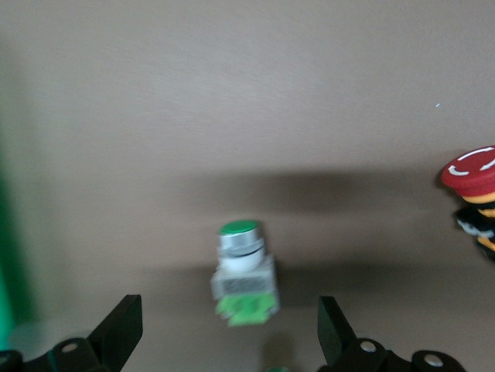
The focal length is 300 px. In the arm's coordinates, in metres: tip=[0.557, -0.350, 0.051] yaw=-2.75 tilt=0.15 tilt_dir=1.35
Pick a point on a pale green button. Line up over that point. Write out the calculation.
Pale green button: pixel (244, 271)
Where the gripper would land: (237, 275)
Offset right in the picture: about 0.003 m
Offset up in the picture: about 0.002 m
Picture right, in the arm's axes = (cos(yaw), sin(yaw)) = (cos(-2.75), sin(-2.75)) = (-0.924, -0.382)
Picture up, in the arm's axes = (-sin(yaw), cos(yaw)) = (0.382, -0.924)
Move = offset right * picture right + offset up * picture up = 0.003 * (-0.924, -0.382) + 0.002 * (0.382, -0.924) = (-0.002, -0.003) m
New position = tip + move = (0.557, -0.350) + (-0.002, -0.003) = (0.555, -0.353) m
Length of the move = sqrt((-0.002)^2 + (-0.003)^2) = 0.004 m
Lined up before moving (within 0.02 m)? 0.004 < 0.02, so yes
